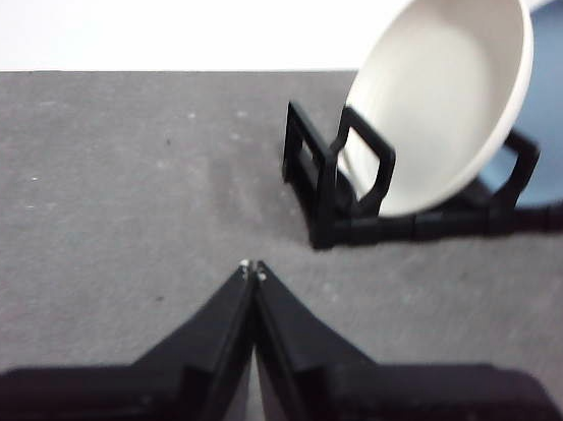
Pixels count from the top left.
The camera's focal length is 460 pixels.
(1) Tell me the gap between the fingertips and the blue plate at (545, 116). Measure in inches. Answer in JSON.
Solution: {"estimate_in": 15.5}
